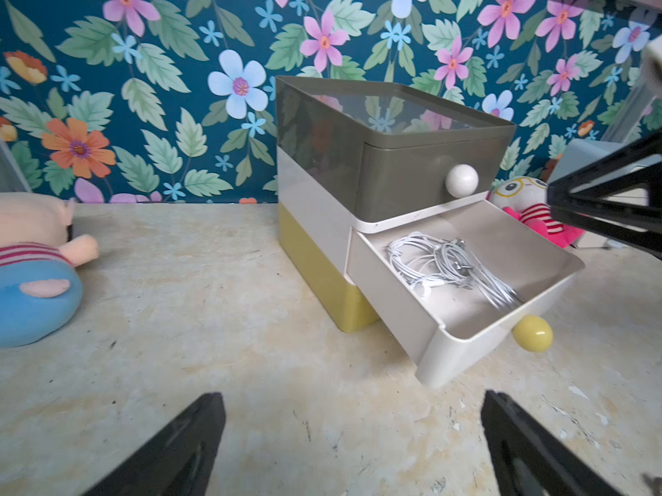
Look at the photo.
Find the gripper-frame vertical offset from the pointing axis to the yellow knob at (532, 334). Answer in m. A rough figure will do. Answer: down 0.07
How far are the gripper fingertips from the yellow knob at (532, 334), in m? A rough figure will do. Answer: 0.19
